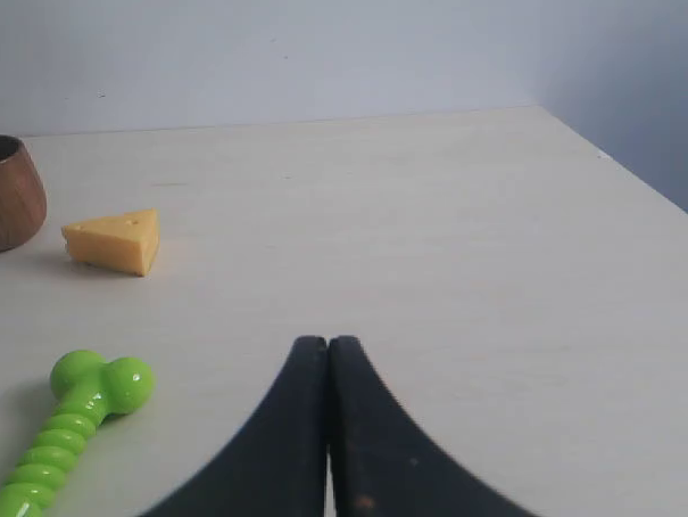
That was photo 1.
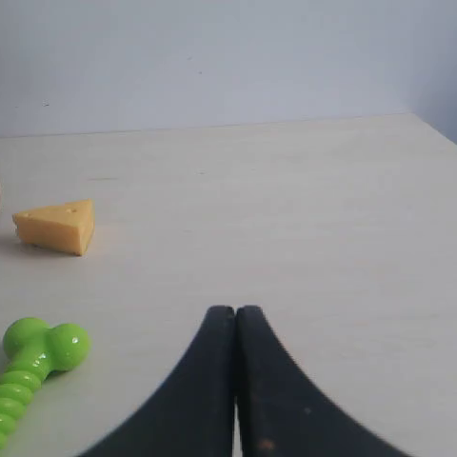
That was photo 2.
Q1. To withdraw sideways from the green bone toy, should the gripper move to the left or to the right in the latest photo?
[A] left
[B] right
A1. B

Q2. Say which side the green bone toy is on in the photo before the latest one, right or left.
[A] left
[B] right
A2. A

